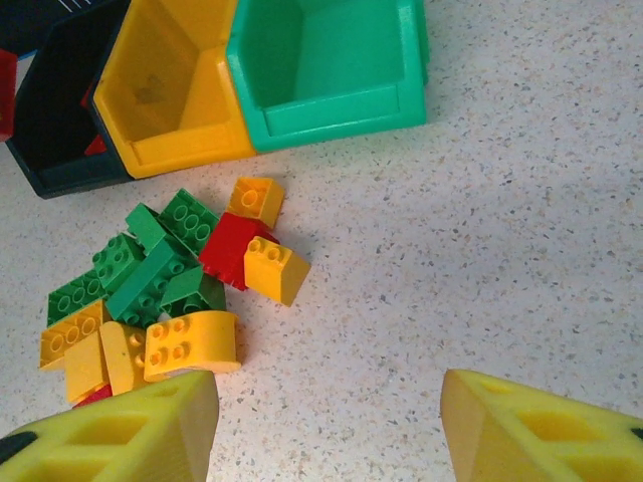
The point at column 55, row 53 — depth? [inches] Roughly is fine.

The camera is 15 in from the point at column 55, row 53.

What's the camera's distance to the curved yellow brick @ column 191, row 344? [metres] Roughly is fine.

0.23 m from the camera.

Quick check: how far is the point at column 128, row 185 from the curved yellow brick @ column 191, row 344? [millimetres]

Somewhere around 217 mm.

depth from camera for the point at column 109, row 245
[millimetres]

It's roughly 287 mm from the lens.

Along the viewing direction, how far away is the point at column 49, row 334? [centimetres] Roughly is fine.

It's 31 cm away.

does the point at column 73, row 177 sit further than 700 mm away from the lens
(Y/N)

N

